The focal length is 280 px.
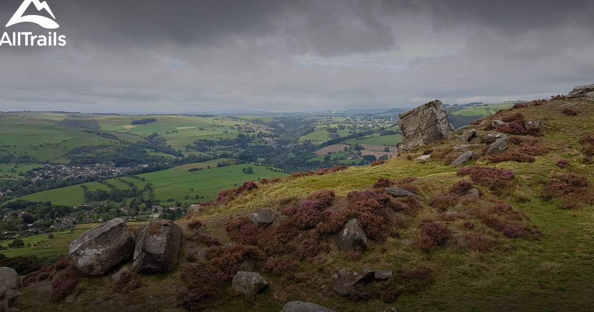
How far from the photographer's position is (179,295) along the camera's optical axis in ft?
49.3

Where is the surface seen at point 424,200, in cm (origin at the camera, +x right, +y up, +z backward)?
(1110, -389, -2356)

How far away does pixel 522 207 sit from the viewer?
2061 cm

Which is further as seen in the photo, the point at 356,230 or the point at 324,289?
the point at 356,230

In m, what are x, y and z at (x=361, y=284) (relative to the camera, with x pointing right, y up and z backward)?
(3.39, -6.73, -14.26)

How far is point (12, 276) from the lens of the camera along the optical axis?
671 inches

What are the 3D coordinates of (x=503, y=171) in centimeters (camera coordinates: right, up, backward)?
(2001, -152, -2586)

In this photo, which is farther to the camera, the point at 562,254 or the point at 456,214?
the point at 456,214

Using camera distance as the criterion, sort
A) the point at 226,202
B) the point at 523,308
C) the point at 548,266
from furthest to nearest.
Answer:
the point at 226,202
the point at 548,266
the point at 523,308

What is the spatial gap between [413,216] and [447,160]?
15908mm

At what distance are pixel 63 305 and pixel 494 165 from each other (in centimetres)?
3718

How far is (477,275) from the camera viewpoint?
13.9 metres

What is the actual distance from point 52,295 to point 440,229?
23496 millimetres

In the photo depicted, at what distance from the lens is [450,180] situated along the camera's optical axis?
26.6m

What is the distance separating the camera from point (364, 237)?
60.4 ft

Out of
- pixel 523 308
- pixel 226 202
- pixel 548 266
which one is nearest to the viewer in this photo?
pixel 523 308

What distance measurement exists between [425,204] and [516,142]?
69.6ft

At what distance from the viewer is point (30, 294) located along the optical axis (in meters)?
16.3

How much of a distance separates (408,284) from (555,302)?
19.0ft

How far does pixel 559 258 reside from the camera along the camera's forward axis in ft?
46.2

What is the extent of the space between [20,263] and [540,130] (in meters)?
65.7

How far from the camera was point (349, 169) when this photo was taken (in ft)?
126
